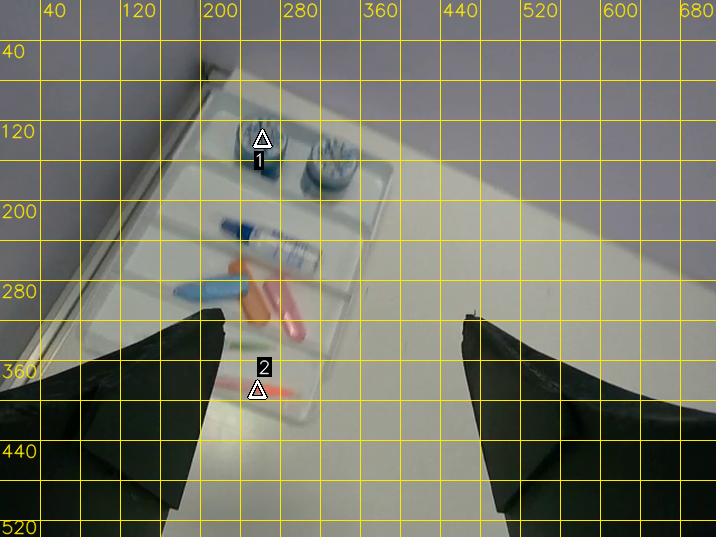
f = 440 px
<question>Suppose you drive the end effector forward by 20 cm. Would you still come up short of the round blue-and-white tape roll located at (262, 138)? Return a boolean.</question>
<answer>True</answer>
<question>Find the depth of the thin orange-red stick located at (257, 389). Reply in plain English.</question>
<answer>The depth is 49.7 cm.</answer>
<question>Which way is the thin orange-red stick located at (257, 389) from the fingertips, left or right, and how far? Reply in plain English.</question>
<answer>Just about 10.8 cm to the left.</answer>
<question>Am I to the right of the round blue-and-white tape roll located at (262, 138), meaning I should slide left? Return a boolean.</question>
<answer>True</answer>
